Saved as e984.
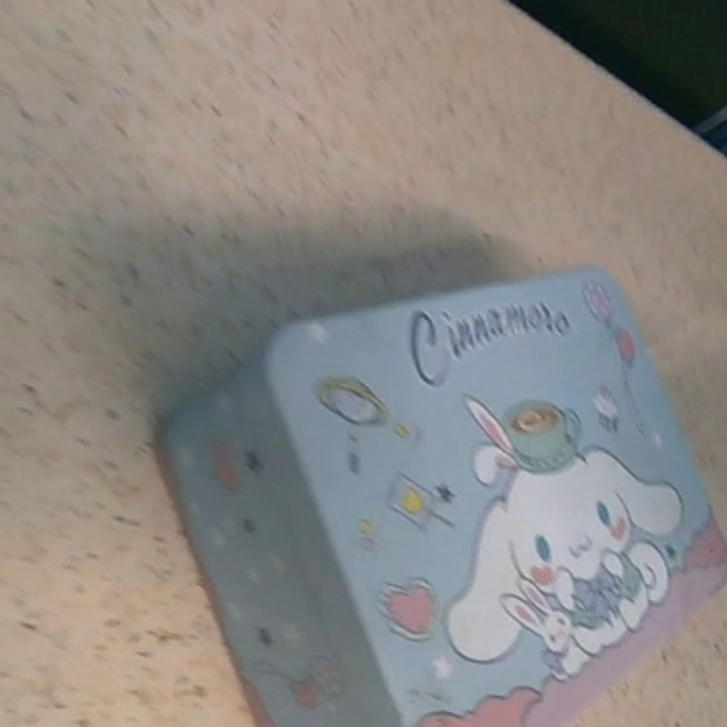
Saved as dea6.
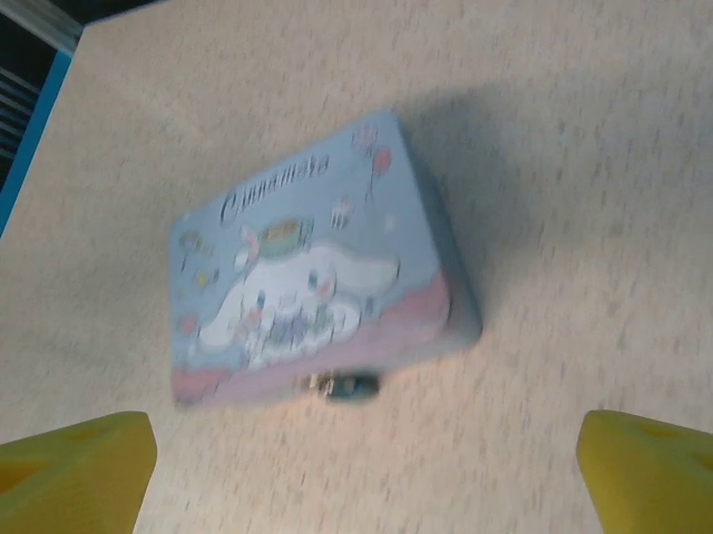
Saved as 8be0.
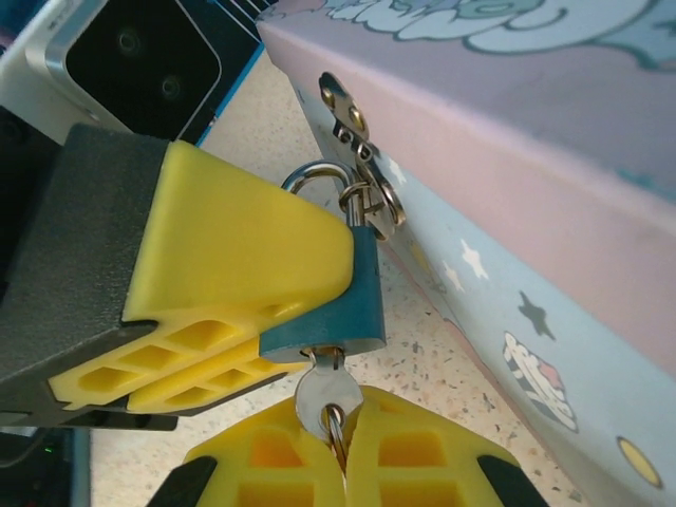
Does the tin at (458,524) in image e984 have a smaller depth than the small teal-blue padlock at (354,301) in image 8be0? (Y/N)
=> N.
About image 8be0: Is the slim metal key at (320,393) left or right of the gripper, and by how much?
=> Left 5 millimeters.
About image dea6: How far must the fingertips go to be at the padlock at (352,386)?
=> 161 millimeters.
